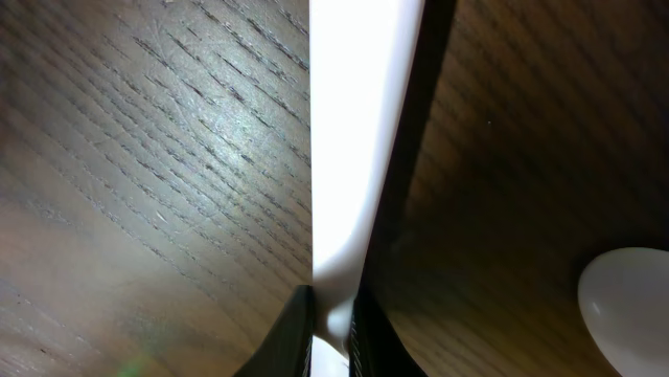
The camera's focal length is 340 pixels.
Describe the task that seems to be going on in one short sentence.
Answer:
The robot seems to be picking up a long, slender white object from a wooden surface.
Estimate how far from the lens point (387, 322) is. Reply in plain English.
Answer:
2.9 inches or so.
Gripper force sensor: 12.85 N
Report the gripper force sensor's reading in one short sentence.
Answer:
The gripper force sensor reads 12.85 N.
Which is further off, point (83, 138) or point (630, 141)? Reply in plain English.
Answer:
Point (83, 138) is farther.
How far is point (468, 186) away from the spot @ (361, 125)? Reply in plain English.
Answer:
My estimate is 1.1 inches.
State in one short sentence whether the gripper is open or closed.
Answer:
The gripper appears closed around the long object.
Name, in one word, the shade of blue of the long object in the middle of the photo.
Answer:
White
